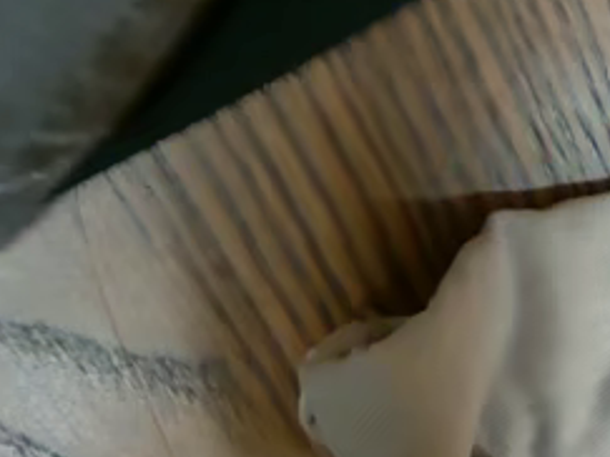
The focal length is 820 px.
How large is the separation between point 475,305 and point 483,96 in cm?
2.3

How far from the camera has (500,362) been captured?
0.309 feet

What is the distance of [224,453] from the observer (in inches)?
4.06

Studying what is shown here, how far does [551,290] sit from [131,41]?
5.3 centimetres

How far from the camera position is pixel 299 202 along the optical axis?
0.09 meters

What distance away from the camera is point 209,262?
9.5 centimetres

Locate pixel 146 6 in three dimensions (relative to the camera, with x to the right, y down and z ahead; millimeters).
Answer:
(-12, -18, 68)

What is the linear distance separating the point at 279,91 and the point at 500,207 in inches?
1.10

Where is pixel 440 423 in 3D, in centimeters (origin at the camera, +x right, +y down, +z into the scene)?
(1.4, 2.0, 8.3)

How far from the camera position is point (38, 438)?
0.10 m

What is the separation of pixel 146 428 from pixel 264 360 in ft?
0.06

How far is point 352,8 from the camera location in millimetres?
83

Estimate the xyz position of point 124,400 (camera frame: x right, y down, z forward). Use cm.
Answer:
(-2.1, 2.0, 10.1)

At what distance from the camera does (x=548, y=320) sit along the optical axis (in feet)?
0.30

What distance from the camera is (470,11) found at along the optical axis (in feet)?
0.28

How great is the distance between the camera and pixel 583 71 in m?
0.09

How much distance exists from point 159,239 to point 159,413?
22mm

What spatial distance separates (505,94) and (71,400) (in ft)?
0.20
